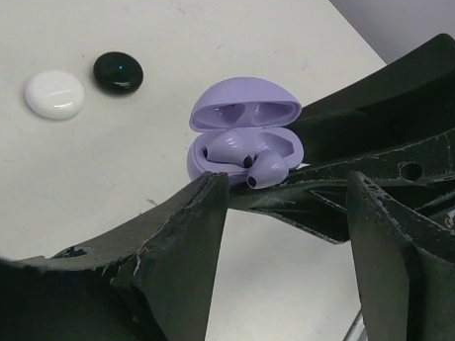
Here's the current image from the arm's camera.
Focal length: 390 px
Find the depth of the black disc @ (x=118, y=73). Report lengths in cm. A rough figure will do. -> 39cm
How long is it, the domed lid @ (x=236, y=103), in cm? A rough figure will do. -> 4cm
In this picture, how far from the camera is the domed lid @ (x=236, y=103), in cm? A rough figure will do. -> 15cm
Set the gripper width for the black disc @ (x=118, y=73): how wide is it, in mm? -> 47mm
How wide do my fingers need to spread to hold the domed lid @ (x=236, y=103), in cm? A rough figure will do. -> 2cm
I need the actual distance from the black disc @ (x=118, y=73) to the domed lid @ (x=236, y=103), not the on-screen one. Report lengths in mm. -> 291mm
